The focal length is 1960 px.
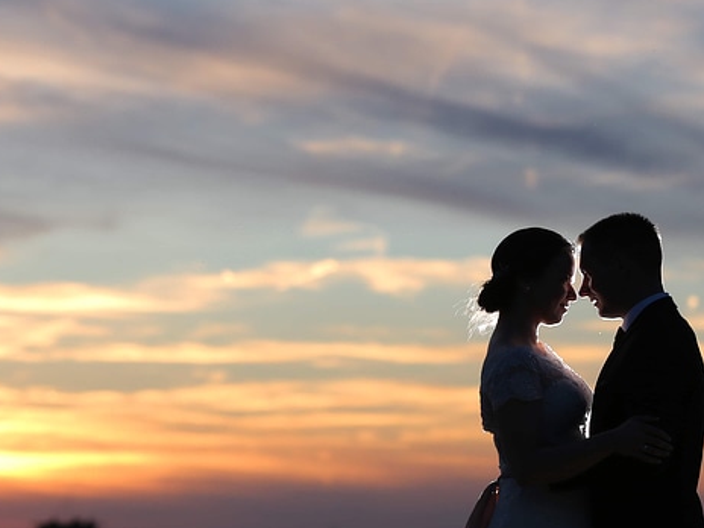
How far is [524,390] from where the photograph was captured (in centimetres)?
741

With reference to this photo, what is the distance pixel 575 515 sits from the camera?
754cm

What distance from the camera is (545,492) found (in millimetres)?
7531

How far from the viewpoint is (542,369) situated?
7.50 metres

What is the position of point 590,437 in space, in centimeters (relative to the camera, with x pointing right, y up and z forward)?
(86, -62, 709)

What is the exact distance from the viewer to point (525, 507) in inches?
297

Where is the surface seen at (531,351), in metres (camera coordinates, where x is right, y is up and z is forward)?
(0.69, -0.33, 7.54)

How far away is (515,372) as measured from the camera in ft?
24.5

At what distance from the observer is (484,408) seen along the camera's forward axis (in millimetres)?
7585

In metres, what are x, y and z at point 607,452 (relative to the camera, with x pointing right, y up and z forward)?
(0.90, -0.66, 6.98)

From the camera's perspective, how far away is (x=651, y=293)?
7.19 meters

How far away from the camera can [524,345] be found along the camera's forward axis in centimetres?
761
